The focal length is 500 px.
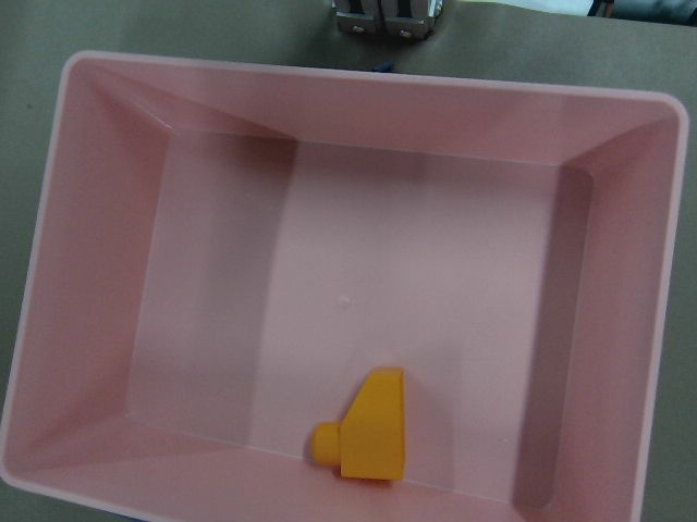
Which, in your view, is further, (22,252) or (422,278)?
(22,252)

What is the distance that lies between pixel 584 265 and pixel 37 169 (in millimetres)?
412

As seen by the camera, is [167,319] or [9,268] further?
[9,268]

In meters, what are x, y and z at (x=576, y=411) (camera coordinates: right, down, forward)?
(0.134, 0.090, 0.298)

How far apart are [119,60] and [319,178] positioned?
142 millimetres

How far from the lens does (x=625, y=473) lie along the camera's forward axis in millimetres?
228

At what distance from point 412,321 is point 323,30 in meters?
0.218

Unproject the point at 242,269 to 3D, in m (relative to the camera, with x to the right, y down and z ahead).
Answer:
(-0.077, 0.007, 0.362)

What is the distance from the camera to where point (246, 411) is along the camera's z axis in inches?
13.95

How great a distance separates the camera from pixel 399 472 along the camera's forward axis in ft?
1.005

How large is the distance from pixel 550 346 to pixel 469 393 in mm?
60

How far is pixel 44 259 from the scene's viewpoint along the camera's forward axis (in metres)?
0.284

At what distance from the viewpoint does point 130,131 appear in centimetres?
33.8

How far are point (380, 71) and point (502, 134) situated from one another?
0.348 ft

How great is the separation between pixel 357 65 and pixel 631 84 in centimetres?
18.2

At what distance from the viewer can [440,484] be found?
0.329 metres

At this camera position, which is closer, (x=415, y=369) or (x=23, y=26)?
(x=415, y=369)

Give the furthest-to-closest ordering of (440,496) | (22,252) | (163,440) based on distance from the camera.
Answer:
(22,252)
(163,440)
(440,496)

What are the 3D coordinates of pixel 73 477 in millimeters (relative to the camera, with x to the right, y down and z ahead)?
(-156, 124, 283)

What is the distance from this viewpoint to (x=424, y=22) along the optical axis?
0.328 m

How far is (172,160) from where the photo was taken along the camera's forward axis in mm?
377

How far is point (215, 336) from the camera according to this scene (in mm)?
362

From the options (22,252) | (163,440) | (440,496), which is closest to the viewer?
(440,496)
